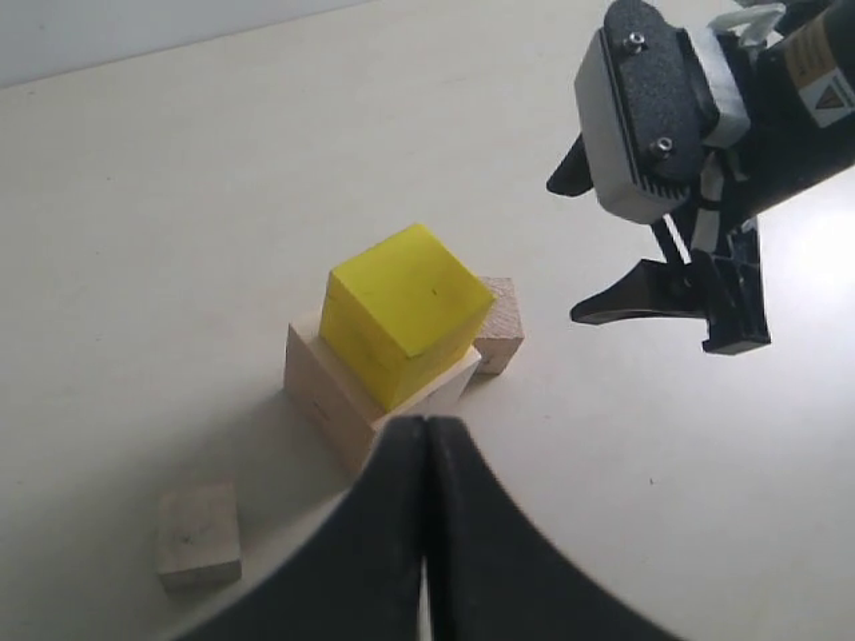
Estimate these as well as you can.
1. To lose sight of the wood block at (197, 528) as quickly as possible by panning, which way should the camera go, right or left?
right
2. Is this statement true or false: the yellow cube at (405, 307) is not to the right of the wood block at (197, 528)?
false
